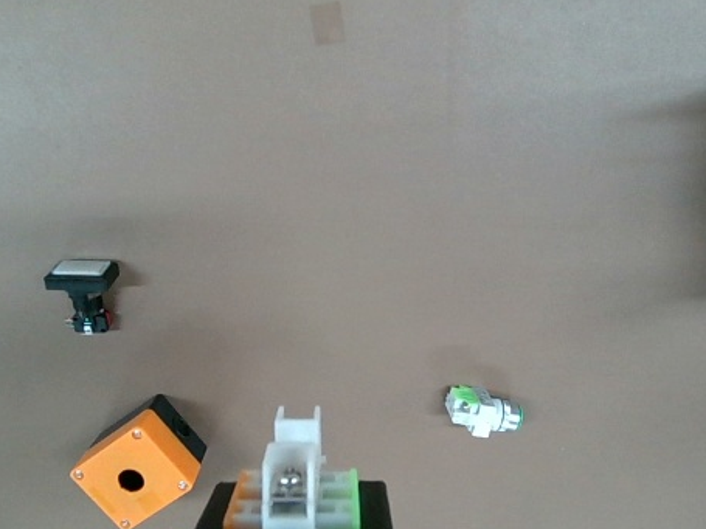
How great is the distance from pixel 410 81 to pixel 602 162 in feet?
0.56

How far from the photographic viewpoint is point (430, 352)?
53.8cm

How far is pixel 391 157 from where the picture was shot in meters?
0.49

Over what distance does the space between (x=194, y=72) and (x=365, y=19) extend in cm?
13.9

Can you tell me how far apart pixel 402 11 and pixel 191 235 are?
24.5 cm

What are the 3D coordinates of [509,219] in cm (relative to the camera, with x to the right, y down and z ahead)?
(13.1, -3.7, 51.1)

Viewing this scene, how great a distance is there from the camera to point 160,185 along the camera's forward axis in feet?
1.62

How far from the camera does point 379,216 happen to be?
50.6cm

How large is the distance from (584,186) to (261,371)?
1.049ft

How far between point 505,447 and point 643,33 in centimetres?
37.2

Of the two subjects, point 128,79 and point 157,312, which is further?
point 157,312

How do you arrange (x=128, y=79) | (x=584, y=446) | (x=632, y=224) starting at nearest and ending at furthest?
(x=128, y=79), (x=632, y=224), (x=584, y=446)

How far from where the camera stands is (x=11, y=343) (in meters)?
0.52

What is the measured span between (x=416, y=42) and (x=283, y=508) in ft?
1.36

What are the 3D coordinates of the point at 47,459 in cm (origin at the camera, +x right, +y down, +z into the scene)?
(-29.0, 18.6, 55.3)

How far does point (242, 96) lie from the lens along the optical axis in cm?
48.0

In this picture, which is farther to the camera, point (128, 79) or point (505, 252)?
point (505, 252)

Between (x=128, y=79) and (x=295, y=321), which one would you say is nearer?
(x=128, y=79)

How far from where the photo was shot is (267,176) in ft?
1.63

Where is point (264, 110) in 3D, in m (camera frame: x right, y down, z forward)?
(-0.071, -0.122, 0.483)

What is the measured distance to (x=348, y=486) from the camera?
0.478 ft

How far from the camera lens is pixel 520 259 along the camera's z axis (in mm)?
519

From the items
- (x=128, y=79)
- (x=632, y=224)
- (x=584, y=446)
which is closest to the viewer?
(x=128, y=79)
